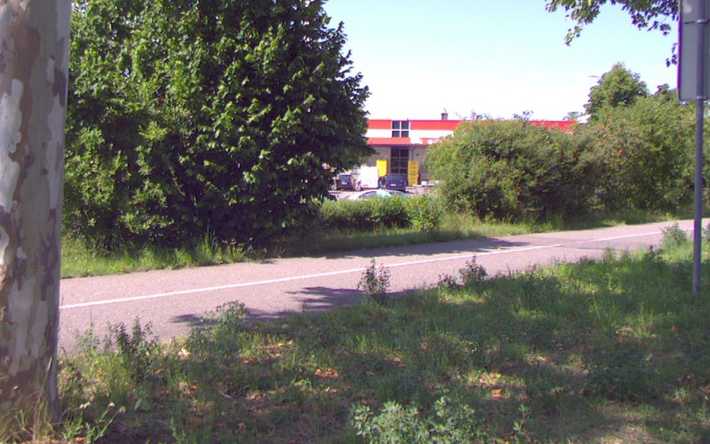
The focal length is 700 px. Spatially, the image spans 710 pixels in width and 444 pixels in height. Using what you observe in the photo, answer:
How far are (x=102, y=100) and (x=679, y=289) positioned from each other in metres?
8.52

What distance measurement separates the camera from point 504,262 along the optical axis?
12405 millimetres

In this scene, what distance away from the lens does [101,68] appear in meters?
11.1

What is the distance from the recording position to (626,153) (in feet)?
98.7

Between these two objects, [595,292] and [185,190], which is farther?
[185,190]

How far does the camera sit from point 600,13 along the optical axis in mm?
16820

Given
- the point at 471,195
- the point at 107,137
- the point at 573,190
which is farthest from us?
the point at 573,190

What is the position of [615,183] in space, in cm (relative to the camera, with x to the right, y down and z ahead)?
(1004, -154, 3006)

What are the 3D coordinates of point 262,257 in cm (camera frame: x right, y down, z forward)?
(-164, 60, 1228)

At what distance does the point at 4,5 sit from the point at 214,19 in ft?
34.8

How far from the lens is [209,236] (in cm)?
1312

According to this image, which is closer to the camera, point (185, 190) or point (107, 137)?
point (107, 137)

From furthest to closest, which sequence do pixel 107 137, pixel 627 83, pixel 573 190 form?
pixel 627 83, pixel 573 190, pixel 107 137

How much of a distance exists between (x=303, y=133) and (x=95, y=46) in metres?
4.28

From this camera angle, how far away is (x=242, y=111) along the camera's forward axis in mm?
12364

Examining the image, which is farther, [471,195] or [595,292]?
[471,195]

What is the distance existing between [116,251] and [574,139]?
706 inches

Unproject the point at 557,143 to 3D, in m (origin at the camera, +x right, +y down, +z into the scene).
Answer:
(6.04, -2.35, 22.88)

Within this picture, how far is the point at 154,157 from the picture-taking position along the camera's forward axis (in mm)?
11975

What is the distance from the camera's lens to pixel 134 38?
12938 mm

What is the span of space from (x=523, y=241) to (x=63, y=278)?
10987 millimetres

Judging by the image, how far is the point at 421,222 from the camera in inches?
777

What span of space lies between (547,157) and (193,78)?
12926 mm
